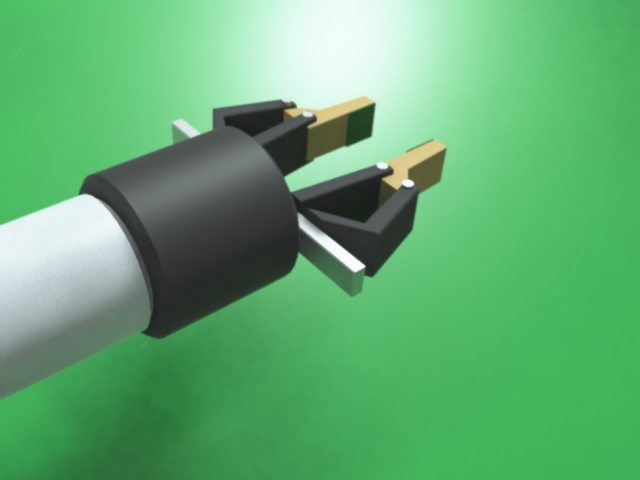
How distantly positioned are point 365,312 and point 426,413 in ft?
0.198

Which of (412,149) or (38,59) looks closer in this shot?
(412,149)

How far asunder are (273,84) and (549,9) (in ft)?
0.672

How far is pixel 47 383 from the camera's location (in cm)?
38.9

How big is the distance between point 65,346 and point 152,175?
0.216 feet

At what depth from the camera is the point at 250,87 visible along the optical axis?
18.99 inches

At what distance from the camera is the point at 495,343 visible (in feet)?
1.452

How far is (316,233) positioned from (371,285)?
13.5 cm

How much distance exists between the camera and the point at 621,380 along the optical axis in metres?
0.448

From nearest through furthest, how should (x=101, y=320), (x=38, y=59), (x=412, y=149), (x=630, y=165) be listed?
(x=101, y=320), (x=412, y=149), (x=38, y=59), (x=630, y=165)

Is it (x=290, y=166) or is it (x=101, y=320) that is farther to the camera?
(x=290, y=166)

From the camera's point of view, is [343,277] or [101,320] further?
[343,277]

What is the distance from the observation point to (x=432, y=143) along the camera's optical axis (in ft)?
1.185

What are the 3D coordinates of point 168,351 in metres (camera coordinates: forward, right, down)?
(0.406, -0.074, 0.055)

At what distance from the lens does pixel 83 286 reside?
0.270 metres

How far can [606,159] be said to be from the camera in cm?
51.1

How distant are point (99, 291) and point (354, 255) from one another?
0.098m

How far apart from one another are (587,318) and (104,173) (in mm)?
288

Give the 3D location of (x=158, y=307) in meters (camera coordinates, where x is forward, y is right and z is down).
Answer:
(0.291, -0.057, 0.024)

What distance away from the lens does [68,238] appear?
273mm

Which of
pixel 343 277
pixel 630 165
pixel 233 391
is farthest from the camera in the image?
pixel 630 165

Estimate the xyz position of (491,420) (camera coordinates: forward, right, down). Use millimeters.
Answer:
(424, 88, 92)

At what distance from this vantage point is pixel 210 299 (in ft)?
0.982
